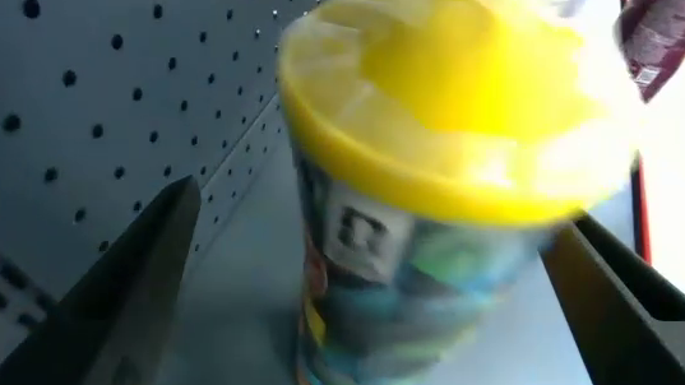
depth of the surface at column 230, row 189:
301 millimeters
range delta the surface at column 494, row 338 minus the surface at column 8, row 181:
123 millimeters
farther target (the surface at column 198, row 70, the surface at column 651, row 47):
The surface at column 651, row 47
viewer distance to the surface at column 106, row 65:
166 millimeters
